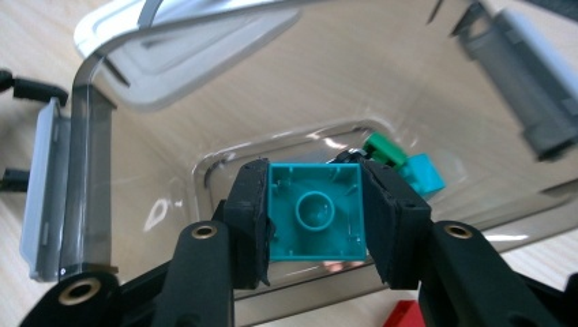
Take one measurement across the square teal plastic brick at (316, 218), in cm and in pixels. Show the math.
Actual span ≈ 3.0 cm
Opposite edges: (316, 164), (316, 259)
Apparent span = 259 - 164 = 95 px
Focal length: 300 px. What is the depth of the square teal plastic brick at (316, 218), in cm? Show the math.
Distance from the camera = focal length * actual span / apparent span = 300 * 3.0 / 95 = 9.5 cm
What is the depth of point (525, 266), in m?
0.233
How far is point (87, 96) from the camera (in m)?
0.155
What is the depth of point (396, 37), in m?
0.214
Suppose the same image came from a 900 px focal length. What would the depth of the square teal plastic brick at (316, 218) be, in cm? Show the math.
Distance from the camera = focal length * actual span / apparent span = 900 * 3.0 / 95 = 28.4 cm
